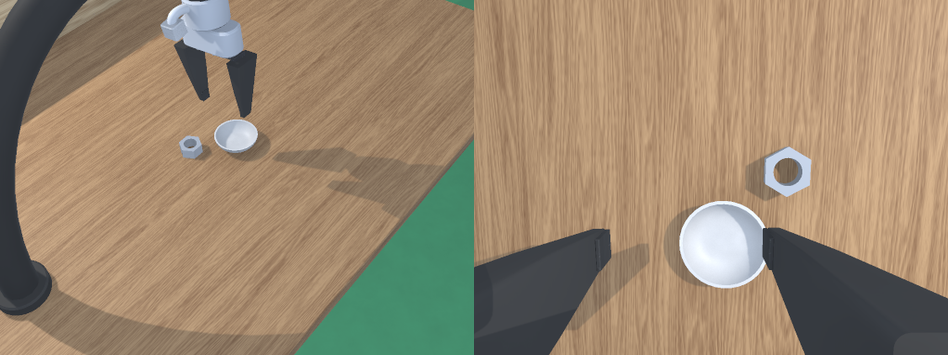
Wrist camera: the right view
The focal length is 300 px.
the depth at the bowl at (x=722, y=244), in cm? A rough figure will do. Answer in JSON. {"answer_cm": 29}
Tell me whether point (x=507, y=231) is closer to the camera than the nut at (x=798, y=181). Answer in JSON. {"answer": false}
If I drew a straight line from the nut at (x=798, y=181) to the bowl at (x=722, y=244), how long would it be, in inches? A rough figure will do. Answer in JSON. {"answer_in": 4}
